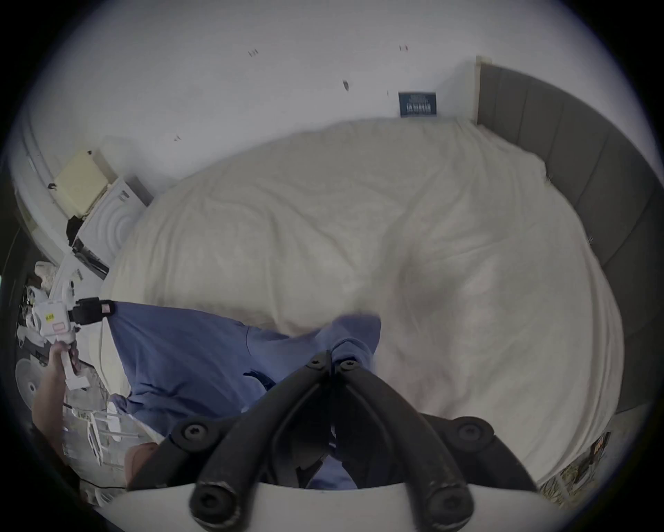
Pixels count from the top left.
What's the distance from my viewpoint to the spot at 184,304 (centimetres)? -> About 35.5 cm.
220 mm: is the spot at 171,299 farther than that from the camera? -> Yes.
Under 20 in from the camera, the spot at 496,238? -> Yes.
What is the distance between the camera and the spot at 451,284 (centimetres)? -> About 25.2 cm.
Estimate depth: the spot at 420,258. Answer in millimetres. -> About 285 mm.
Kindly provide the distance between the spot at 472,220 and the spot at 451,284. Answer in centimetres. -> About 14.3 cm.
